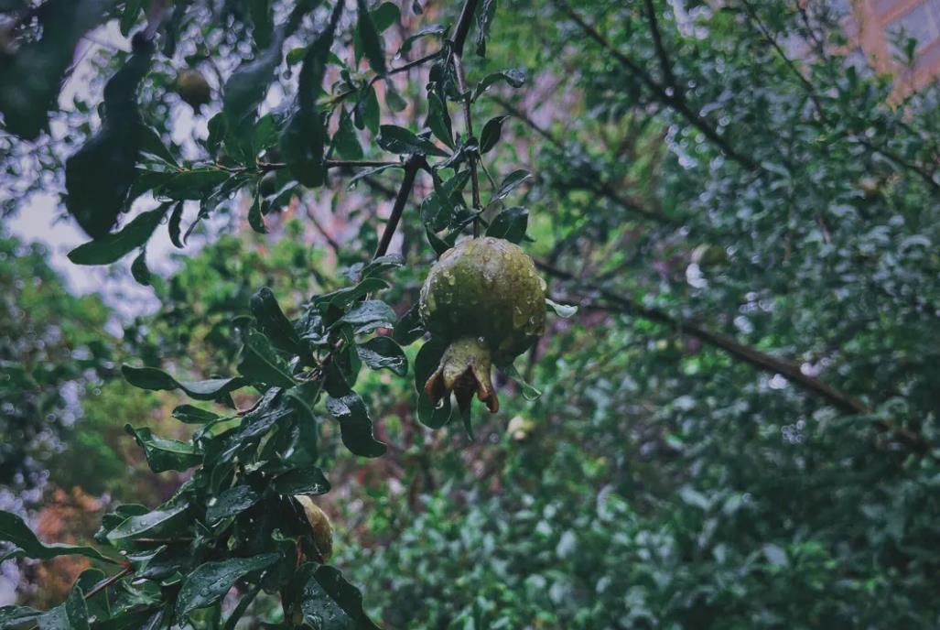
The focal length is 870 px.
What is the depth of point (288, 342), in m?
0.452
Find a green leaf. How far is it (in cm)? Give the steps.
Pixel: (187, 386)
Edge pixels: (121, 373), (245, 385)
Size in pixels = √((245 - 121)² + (385 - 373)²) = 125 px
Actual size ≈ 6.7 cm
Depth = focal length · actual size / size in pixels = 870 · 6.7 / 125 = 46.6 cm
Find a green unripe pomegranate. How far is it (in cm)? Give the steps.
Pixel: (480, 315)
Edge pixels: (458, 404), (499, 240)
Size in pixels = √((499 - 458)² + (404 - 240)²) = 169 px
Actual size ≈ 9.2 cm
Depth = focal length · actual size / size in pixels = 870 · 9.2 / 169 = 47.4 cm
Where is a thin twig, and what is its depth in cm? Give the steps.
Pixel: (470, 135)
Edge pixels: (459, 55), (478, 235)
Size in pixels = √((478 - 459)² + (235 - 55)²) = 181 px
Actual size ≈ 10.8 cm
Depth = focal length · actual size / size in pixels = 870 · 10.8 / 181 = 51.9 cm
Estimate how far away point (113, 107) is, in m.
0.320
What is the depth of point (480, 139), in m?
0.525
